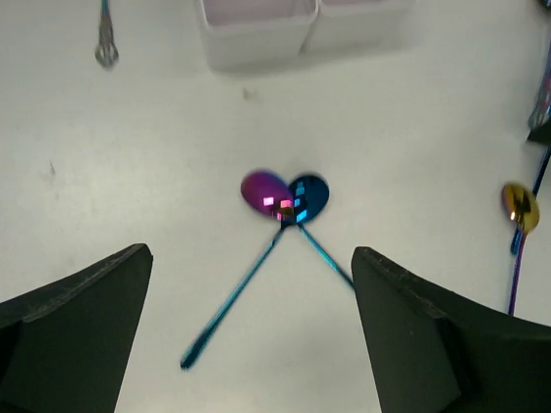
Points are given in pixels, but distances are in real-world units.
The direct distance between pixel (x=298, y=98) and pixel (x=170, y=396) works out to 30 cm.
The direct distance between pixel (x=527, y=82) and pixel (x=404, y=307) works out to 43 cm.
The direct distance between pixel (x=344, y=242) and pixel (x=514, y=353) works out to 31 cm.
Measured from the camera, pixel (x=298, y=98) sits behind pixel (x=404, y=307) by 28 cm.
